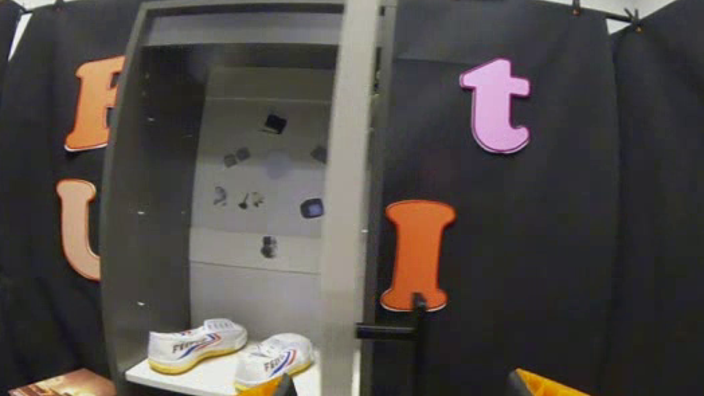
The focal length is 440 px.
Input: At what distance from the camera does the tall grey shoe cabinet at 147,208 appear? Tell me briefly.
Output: Roughly 25.7 inches from the viewpoint.
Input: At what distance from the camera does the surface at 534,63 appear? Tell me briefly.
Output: Roughly 39.4 inches from the viewpoint.
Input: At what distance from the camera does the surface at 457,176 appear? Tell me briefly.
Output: Roughly 38.6 inches from the viewpoint.
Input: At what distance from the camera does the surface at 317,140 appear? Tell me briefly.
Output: Roughly 33.4 inches from the viewpoint.
